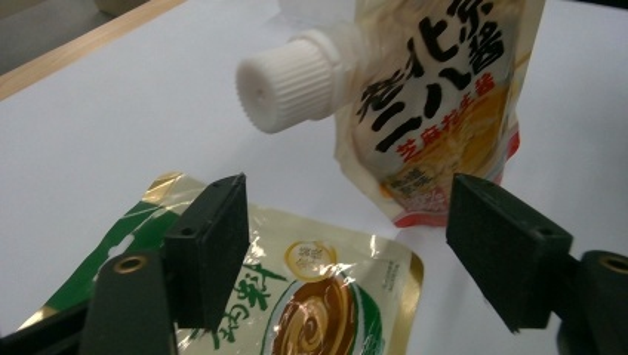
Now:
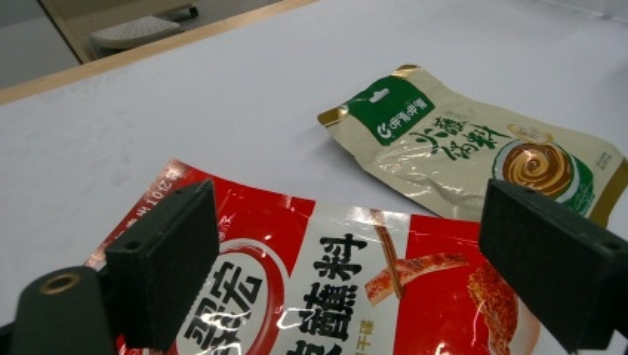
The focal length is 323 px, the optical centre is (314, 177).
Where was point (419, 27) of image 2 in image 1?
[193, 91]
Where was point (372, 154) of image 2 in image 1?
out of view
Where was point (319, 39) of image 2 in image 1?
[57, 140]
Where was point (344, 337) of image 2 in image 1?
out of view
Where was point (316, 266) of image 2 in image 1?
out of view
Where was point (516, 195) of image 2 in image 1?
on the gripper
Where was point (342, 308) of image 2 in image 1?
out of view
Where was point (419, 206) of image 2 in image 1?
out of view
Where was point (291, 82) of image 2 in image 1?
[2, 239]
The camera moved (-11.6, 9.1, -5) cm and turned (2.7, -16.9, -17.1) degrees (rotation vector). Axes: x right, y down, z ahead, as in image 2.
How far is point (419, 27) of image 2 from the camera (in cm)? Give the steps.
In image 1: (193, 91)
Lens distortion: small
With the camera's turn undone = (193, 91) rotated by (-2.7, 16.9, 17.1) degrees = (319, 95)
Shift in x = 319 − 419 = -100 px
Pixels from centre = 319 − 314 = 5 px
Depth = (focal length × move right − pixels from centre × move ahead) ÷ shift = (323 × (-11.6) − 5 × (-5)) ÷ (-100) = (-3746.8 − (-25)) ÷ (-100) = -3721.8 ÷ (-100) = 37.2 cm
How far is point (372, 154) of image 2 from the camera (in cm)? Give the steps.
In image 1: out of view, so can't triangulate
Estimated depth ≈ 22.3 cm
